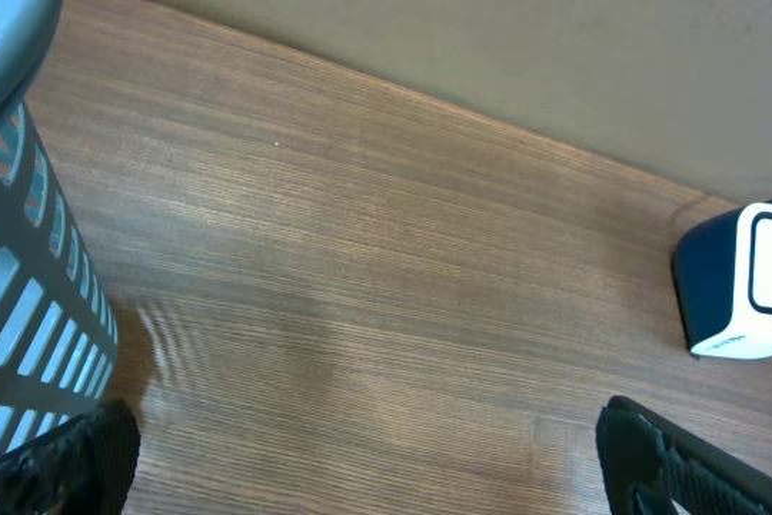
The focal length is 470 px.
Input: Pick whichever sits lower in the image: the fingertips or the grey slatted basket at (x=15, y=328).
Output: The fingertips.
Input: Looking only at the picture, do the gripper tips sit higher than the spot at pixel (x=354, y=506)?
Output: Yes.
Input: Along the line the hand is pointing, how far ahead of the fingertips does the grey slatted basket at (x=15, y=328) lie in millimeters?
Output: 48 mm.
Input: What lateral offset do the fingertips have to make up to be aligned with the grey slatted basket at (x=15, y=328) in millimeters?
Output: Left 110 mm.
